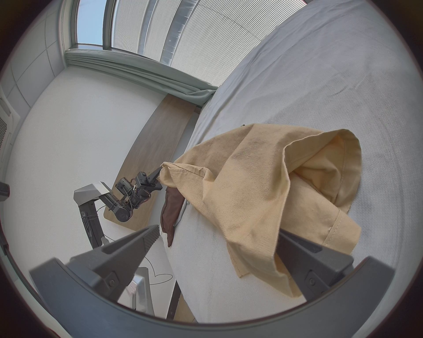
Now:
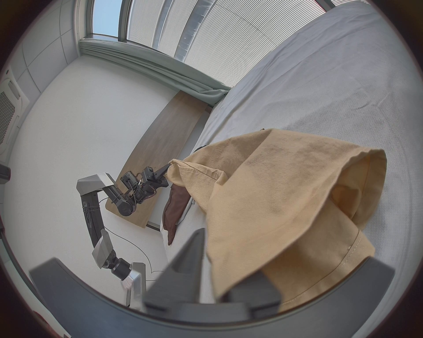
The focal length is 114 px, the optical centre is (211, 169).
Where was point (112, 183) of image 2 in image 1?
[108, 190]
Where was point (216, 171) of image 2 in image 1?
[202, 169]
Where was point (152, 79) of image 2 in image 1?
[139, 85]
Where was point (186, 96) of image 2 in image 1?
[174, 98]
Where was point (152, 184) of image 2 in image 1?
[146, 188]
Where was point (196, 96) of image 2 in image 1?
[184, 98]
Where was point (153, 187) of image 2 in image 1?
[147, 191]
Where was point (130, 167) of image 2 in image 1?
[124, 174]
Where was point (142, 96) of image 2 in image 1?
[131, 103]
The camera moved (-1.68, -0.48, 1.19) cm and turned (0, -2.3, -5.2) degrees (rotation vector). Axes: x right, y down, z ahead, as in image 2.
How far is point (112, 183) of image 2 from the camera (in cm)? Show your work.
Match in image 1: (108, 190)
Lens distortion: too large to triangulate
Depth: about 35.3 cm
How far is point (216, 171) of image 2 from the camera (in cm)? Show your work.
Match in image 1: (202, 169)
Lens distortion: small
Corrected for the turn = (202, 169) rotated by (0, 2.3, 5.2) degrees = (207, 168)
Parallax in x = 207 - 216 = -9 px, too small to triangulate
Depth: about 23.4 cm
